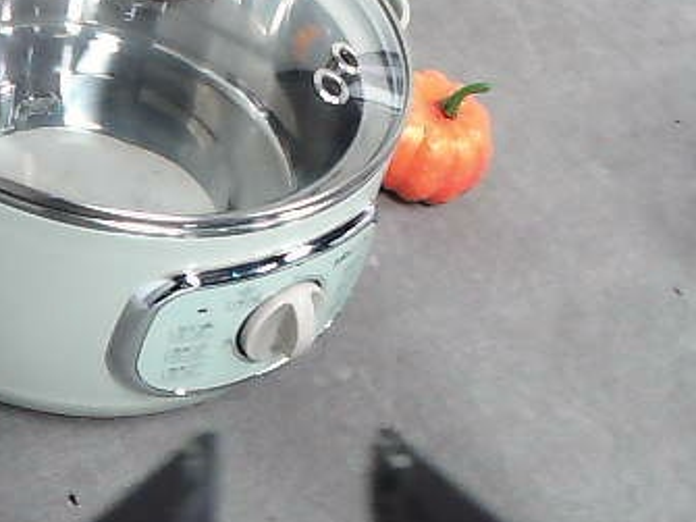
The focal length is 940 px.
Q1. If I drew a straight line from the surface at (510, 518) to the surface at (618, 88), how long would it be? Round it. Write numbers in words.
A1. forty centimetres

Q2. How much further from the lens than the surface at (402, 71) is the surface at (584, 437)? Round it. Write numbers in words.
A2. eight centimetres

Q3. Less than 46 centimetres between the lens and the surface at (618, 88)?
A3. no

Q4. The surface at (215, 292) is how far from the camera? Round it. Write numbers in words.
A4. thirty-three centimetres

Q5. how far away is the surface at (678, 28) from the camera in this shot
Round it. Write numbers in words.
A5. eighty-two centimetres

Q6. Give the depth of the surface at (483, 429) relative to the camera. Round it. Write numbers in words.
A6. forty-seven centimetres

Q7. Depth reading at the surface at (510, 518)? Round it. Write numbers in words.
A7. forty-five centimetres

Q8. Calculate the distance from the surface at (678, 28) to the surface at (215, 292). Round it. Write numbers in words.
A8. sixty-two centimetres

